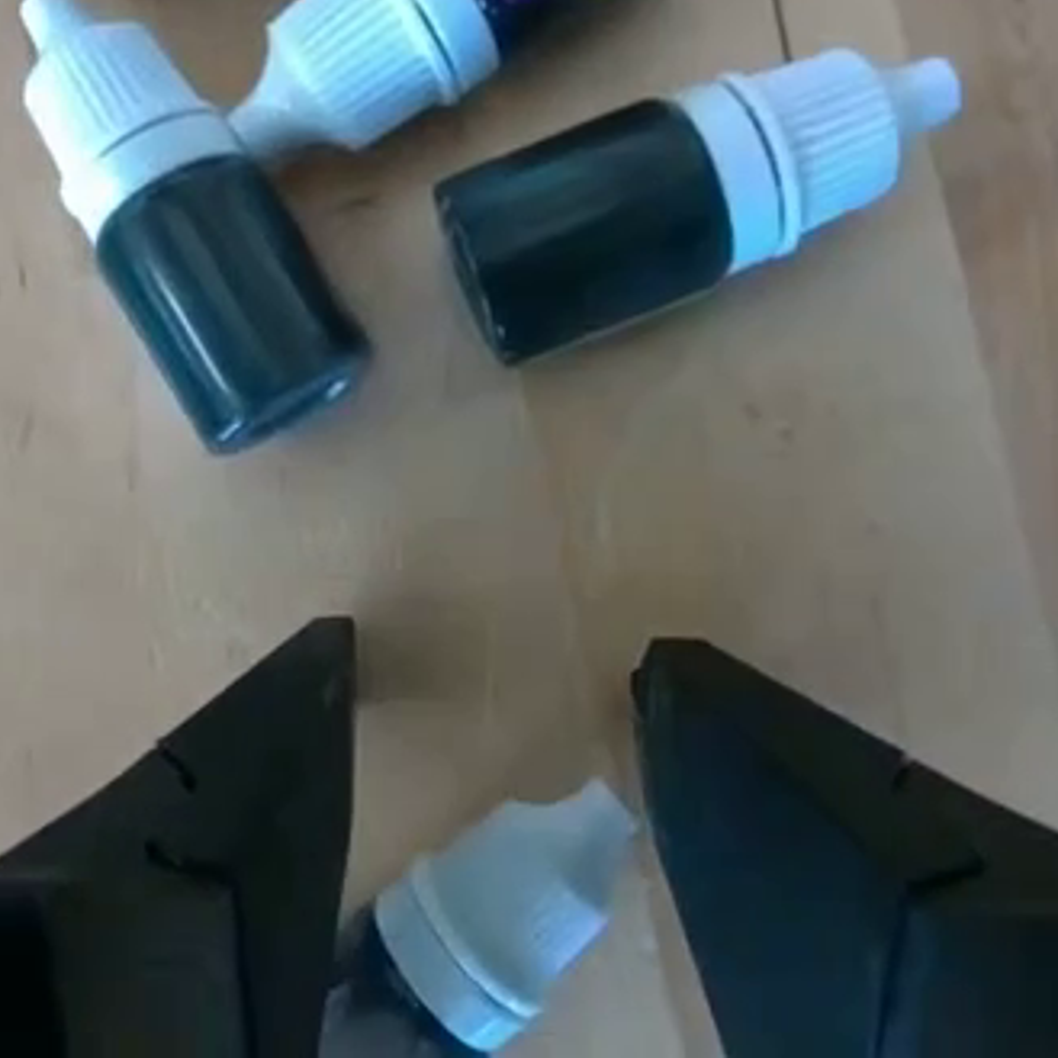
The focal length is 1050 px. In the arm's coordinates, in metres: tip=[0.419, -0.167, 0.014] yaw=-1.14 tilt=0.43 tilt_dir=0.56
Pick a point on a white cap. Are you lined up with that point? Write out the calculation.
White cap: pixel (506, 905)
Spot straight below the gripper: (507, 671)
Error right in the image ≈ -0.001 m
Error up in the image ≈ -0.023 m
Image right, in the arm's axes = (cos(yaw), sin(yaw)) = (cos(-1.14), sin(-1.14)) = (0.418, -0.909)
Image up, in the arm's axes = (-sin(yaw), cos(yaw)) = (0.909, 0.418)
Move = error right * image right + error up * image up = -0.001 * (0.418, -0.909) + (-0.023) * (0.909, 0.418) = (-0.021, -0.009) m
Goal = tip + move = (0.419, -0.167) + (-0.021, -0.009) = (0.398, -0.176) m
Distance to move = sqrt((-0.021)^2 + (-0.009)^2) = 0.023 m
Lined up (within 0.02 m)? 0.023 >= 0.02, so no
